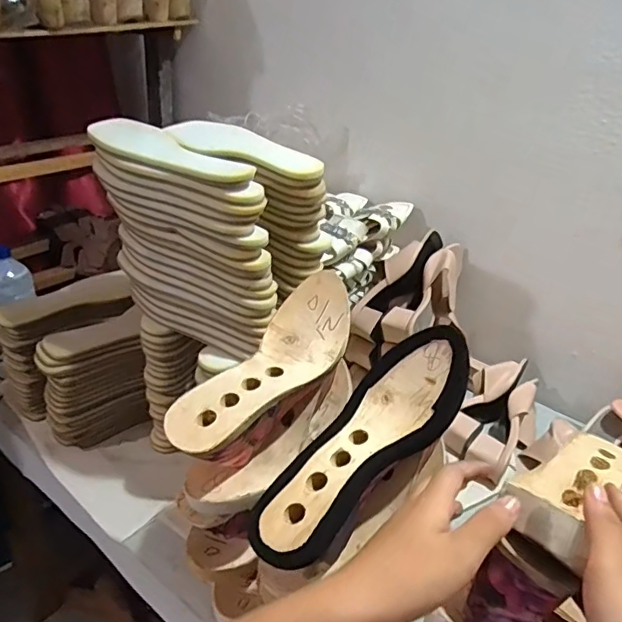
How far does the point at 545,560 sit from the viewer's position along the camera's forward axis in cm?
32.4

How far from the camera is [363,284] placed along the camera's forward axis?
938 mm

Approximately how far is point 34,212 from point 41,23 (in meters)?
0.507

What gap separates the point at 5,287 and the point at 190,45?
659 mm

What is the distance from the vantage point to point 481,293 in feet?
3.146

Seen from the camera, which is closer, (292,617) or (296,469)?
(292,617)

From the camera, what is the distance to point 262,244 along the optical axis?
23.05 inches

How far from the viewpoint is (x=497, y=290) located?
942 mm

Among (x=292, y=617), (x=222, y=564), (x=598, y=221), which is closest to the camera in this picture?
(x=292, y=617)

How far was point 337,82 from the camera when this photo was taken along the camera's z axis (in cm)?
101.0

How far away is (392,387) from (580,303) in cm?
56.9

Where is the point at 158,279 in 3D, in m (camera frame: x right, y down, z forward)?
(-0.189, -0.039, 0.648)

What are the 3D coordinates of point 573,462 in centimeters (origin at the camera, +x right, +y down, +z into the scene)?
(22.2, 12.8, 44.3)

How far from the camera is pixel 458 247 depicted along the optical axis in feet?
3.127

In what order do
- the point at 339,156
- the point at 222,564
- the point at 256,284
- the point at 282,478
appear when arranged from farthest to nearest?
1. the point at 339,156
2. the point at 256,284
3. the point at 222,564
4. the point at 282,478

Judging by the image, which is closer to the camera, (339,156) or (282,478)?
(282,478)

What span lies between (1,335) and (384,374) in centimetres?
55.5

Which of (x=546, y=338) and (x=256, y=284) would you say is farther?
(x=546, y=338)

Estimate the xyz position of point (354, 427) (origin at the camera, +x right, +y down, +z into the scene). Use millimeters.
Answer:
(37, 100, 450)

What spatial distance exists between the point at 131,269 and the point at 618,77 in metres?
0.714

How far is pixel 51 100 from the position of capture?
1224mm

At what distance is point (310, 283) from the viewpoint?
21.74 inches

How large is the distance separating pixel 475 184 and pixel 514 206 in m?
0.087
